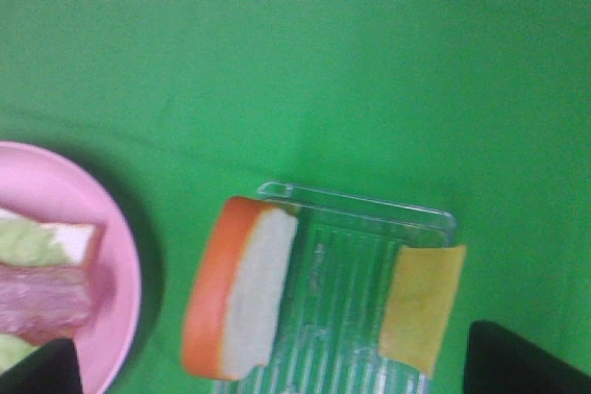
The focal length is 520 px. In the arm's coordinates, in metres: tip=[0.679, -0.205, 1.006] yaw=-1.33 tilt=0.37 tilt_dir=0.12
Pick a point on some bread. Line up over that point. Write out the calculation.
Bread: at (243, 287)
Where the gripper would land: (243, 293)
Gap right in the picture: about 0.000 m
Gap up in the picture: about 0.002 m
Picture right, in the arm's axes = (cos(yaw), sin(yaw)) = (cos(-1.33), sin(-1.33)) = (0.238, -0.971)
Picture up, in the arm's axes = (-sin(yaw), cos(yaw)) = (0.971, 0.238)
Move = gap right * picture right + gap up * picture up = 0.000 * (0.238, -0.971) + 0.002 * (0.971, 0.238) = (0.002, 0.000) m
Target = tip + move = (0.679, -0.205) + (0.002, 0.000) = (0.681, -0.205) m
Distance to move = sqrt(0.002^2 + 0.000^2) = 0.002 m
Lined up before the move (within 0.02 m)? 0.002 < 0.02, so yes
